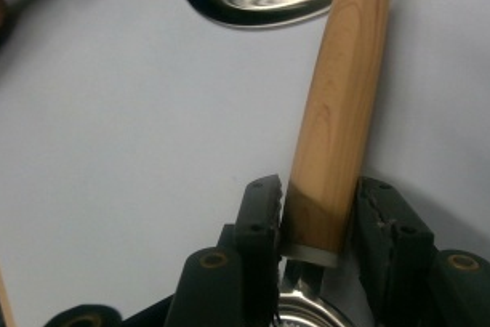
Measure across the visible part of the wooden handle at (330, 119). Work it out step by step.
True size ≈ 1.7 cm
Edges: (304, 114), (367, 127)
Size in the image = √((367 - 304)² + (127 - 114)²) = 64 px
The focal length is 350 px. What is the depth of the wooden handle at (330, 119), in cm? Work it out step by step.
Depth = focal length · true size / size in the image = 350 · 1.7 / 64 = 9.3 cm
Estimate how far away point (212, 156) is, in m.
0.15
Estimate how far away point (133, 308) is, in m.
0.14
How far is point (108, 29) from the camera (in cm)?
20.5
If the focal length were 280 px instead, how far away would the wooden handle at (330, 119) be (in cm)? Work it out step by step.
Depth = focal length · true size / size in the image = 280 · 1.7 / 64 = 7.4 cm
